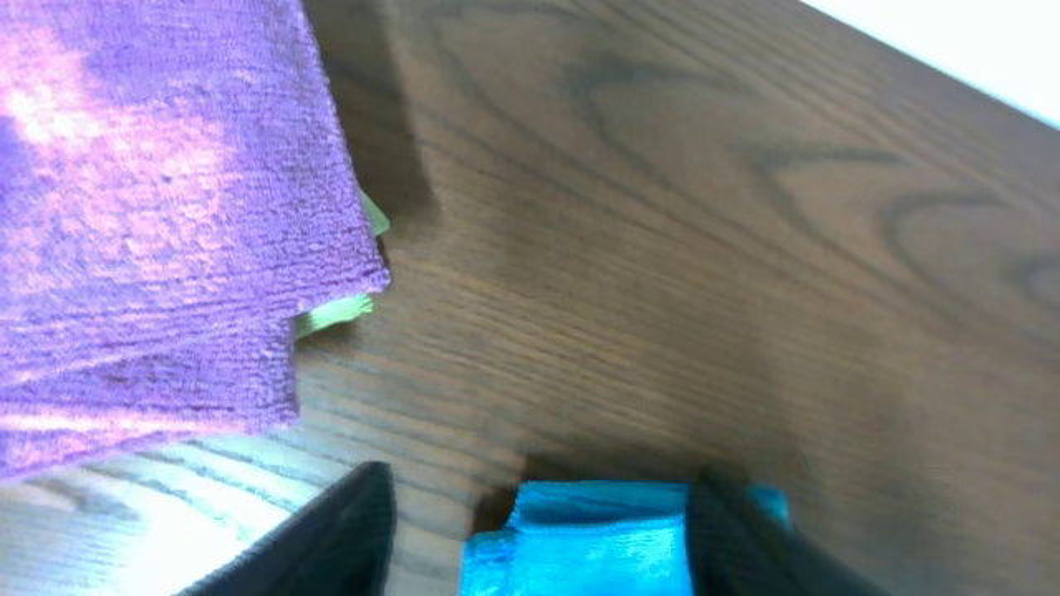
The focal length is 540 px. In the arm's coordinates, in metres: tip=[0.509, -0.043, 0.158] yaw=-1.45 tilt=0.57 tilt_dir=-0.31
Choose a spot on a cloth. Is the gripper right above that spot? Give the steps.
Cloth: at (590, 538)
Where the gripper would land: (441, 389)
Offset right in the image ≈ 0.059 m
Offset up in the image ≈ -0.061 m
Image right, in the arm's axes = (cos(yaw), sin(yaw)) = (cos(-1.45), sin(-1.45)) = (0.121, -0.993)
Image up, in the arm's axes = (-sin(yaw), cos(yaw)) = (0.993, 0.121)
Move = offset right * image right + offset up * image up = 0.059 * (0.121, -0.993) + (-0.061) * (0.993, 0.121) = (-0.053, -0.066) m
Goal = tip + move = (0.509, -0.043) + (-0.053, -0.066) = (0.456, -0.109) m
Distance to move = sqrt((-0.053)^2 + (-0.066)^2) = 0.085 m
Lined up (within 0.02 m)? 0.085 >= 0.02, so no
